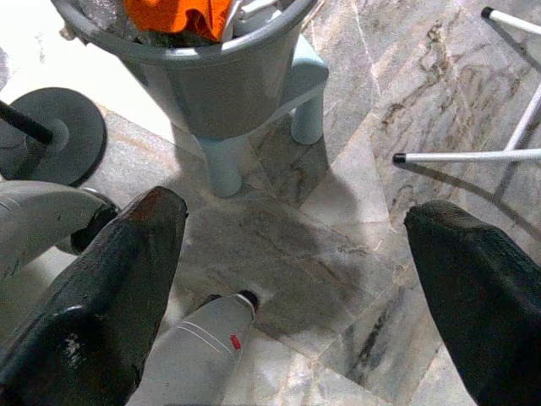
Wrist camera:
Comparing the spot at pixel <257, 391> with the spot at pixel <482, 230>, the nearer to the camera is the spot at pixel <482, 230>.
The distance of the spot at pixel <249, 276> from the spot at pixel <107, 169> is about 45 centimeters.
The segment joining the spot at pixel <118, 284> and the spot at pixel <257, 391> has a length of 87 centimeters.
Seen from the camera, the spot at pixel <490, 326> lies at a depth of 7 centimeters.
The range from the camera to the spot at pixel <249, 276> is 84 centimeters.
Out of the spot at pixel <118, 284> and the spot at pixel <107, 169>, closest to the camera is the spot at pixel <118, 284>.
The depth of the spot at pixel <360, 53> is 92 centimeters.
As the crow flies, the spot at pixel <490, 326> to the spot at pixel <360, 53> is 98 centimeters.
